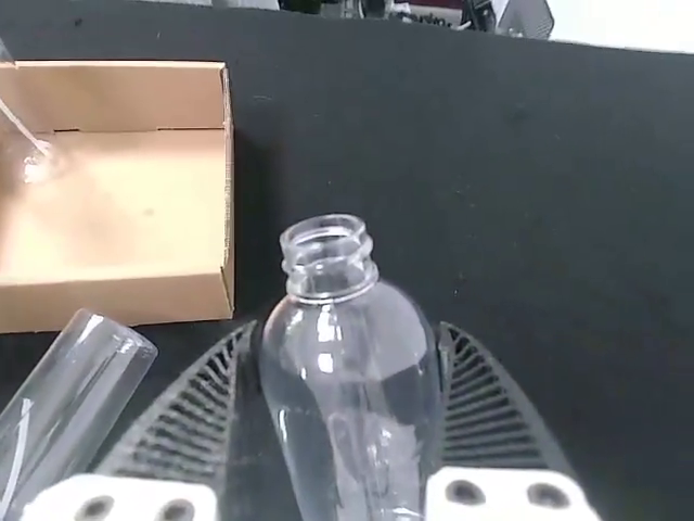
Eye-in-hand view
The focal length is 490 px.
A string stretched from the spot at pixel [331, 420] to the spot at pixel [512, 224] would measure 222 millimetres.
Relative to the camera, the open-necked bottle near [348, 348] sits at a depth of 107 millimetres.
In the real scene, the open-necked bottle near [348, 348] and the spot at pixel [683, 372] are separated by 232 millimetres, point to point.
